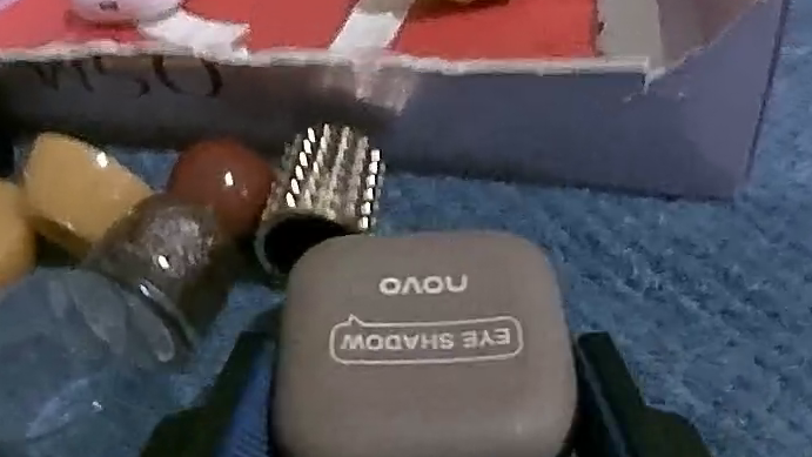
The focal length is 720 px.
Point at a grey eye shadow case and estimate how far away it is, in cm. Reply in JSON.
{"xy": [421, 363], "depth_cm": 9.2}
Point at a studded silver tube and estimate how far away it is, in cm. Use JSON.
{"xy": [327, 181], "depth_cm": 15.2}
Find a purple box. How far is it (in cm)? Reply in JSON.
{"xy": [538, 128], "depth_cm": 16.4}
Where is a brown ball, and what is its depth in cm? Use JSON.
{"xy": [221, 175], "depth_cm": 15.7}
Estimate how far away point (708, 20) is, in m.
0.225
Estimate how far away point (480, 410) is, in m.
0.087
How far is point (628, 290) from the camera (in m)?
0.149
